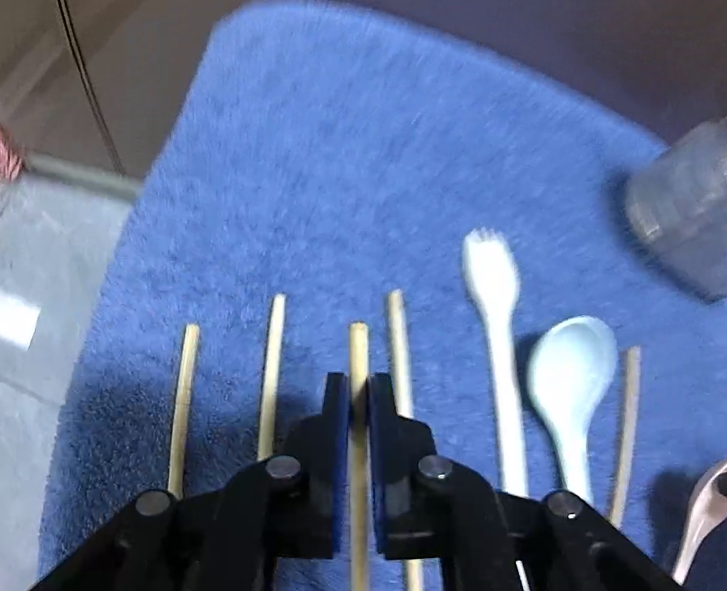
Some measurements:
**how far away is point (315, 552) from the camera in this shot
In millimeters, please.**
67 millimeters

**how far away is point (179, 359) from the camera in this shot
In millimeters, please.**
164 millimeters

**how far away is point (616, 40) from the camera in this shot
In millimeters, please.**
231 millimeters

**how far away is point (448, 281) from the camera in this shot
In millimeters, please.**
205 millimeters

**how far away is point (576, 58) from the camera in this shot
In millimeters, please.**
260 millimeters

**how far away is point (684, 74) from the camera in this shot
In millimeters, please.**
231 millimeters

